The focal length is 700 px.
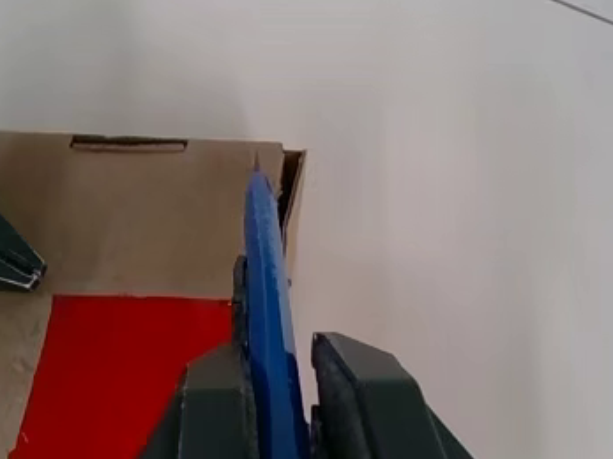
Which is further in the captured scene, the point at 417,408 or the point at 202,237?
the point at 202,237

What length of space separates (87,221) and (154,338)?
0.039 metres

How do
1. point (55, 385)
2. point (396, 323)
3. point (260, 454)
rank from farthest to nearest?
point (396, 323) > point (55, 385) > point (260, 454)

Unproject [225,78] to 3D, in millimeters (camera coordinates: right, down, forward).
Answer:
(-34, -62, 290)

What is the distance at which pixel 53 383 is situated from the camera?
15.1cm

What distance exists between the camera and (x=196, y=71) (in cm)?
29.2

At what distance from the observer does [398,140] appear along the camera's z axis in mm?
270

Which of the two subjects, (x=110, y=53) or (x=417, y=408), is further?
(x=110, y=53)

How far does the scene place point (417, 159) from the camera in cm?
26.5

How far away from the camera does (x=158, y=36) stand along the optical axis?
0.303 metres

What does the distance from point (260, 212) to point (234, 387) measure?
0.160ft

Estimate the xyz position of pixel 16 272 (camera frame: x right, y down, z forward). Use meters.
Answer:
(-0.070, 0.010, 0.160)

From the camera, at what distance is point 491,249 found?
0.807 feet

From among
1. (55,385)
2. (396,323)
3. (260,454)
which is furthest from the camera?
(396,323)

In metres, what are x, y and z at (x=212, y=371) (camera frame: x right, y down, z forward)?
(-0.011, 0.017, 0.078)

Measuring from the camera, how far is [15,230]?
163 mm

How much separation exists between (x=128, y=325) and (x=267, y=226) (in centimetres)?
6.2

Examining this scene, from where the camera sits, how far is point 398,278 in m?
0.242

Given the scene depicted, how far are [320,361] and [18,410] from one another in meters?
0.095

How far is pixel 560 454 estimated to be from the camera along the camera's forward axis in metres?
0.211

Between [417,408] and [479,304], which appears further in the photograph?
[479,304]

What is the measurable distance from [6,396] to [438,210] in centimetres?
16.2

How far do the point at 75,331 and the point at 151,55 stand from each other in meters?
0.172
